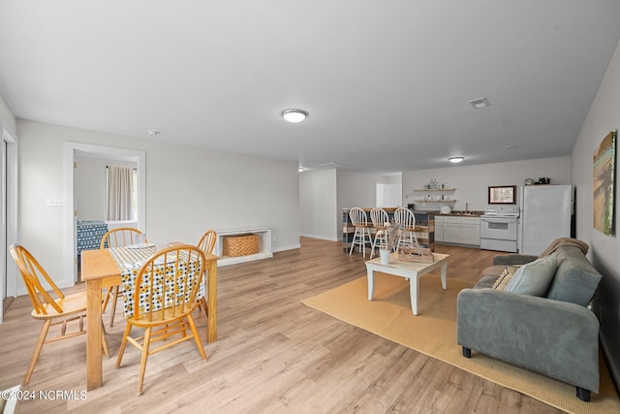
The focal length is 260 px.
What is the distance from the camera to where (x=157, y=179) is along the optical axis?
4.62 metres

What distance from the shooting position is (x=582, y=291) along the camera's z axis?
5.48 feet

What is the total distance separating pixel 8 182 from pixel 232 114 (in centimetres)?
298

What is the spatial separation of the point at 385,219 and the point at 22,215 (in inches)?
227

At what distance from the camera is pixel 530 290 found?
1.87 metres

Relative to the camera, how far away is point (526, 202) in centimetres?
537

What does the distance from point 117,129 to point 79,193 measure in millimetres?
3672

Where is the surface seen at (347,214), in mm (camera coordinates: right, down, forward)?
(911, 189, 6320)

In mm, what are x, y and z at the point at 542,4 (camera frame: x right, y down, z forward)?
(1295, -1125, 1438)

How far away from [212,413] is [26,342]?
6.84ft

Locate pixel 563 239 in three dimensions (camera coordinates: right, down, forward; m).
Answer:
(2.77, 0.36, 2.83)

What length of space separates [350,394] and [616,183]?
241 centimetres

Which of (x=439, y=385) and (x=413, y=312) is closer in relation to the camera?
(x=439, y=385)

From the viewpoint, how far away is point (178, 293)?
2.01 metres

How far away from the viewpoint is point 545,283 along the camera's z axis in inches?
73.4

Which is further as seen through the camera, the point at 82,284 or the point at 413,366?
the point at 82,284

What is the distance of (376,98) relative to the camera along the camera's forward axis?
2.75 metres

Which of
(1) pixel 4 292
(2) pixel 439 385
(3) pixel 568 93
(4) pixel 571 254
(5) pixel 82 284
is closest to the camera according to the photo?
(2) pixel 439 385

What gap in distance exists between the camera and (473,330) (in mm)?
1981

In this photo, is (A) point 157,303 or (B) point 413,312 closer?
(A) point 157,303

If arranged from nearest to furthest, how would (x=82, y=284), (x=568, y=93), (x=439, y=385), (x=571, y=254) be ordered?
1. (x=439, y=385)
2. (x=571, y=254)
3. (x=568, y=93)
4. (x=82, y=284)

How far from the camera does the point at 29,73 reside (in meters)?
2.21

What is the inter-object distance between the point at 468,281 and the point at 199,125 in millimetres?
4615
